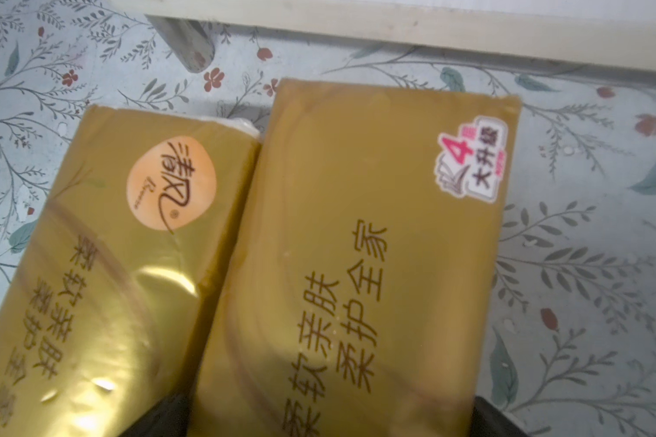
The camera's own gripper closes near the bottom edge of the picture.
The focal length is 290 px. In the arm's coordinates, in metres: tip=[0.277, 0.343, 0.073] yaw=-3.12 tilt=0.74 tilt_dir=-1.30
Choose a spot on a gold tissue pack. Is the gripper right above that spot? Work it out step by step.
Gold tissue pack: pixel (96, 342)
Spot straight below the gripper: (323, 416)
Offset right in the image ~ -0.069 m
Offset up in the image ~ 0.021 m
Image right, in the arm's axes = (cos(yaw), sin(yaw)) = (cos(-3.12), sin(-3.12)) = (-1.000, -0.022)
Image up, in the arm's axes = (-sin(yaw), cos(yaw)) = (0.022, -1.000)
Move = offset right * image right + offset up * image up = -0.069 * (-1.000, -0.022) + 0.021 * (0.022, -1.000) = (0.069, -0.019) m
New position = tip + move = (0.277, 0.343) + (0.069, -0.019) = (0.346, 0.324) m
Distance to move = sqrt(0.069**2 + (-0.019)**2) = 0.072 m
Lined up (within 0.02 m)? 0.072 >= 0.02, so no
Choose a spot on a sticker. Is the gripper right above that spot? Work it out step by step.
Sticker: pixel (471, 160)
Spot straight below the gripper: (323, 416)
Offset right in the image ~ 0.049 m
Offset up in the image ~ 0.070 m
Image right, in the arm's axes = (cos(yaw), sin(yaw)) = (cos(-3.12), sin(-3.12)) = (-1.000, -0.022)
Image up, in the arm's axes = (-sin(yaw), cos(yaw)) = (0.022, -1.000)
Move = offset right * image right + offset up * image up = 0.049 * (-1.000, -0.022) + 0.070 * (0.022, -1.000) = (-0.047, -0.071) m
New position = tip + move = (0.277, 0.343) + (-0.047, -0.071) = (0.230, 0.272) m
Distance to move = sqrt((-0.047)**2 + (-0.071)**2) = 0.085 m
Lined up (within 0.02 m)? 0.085 >= 0.02, so no
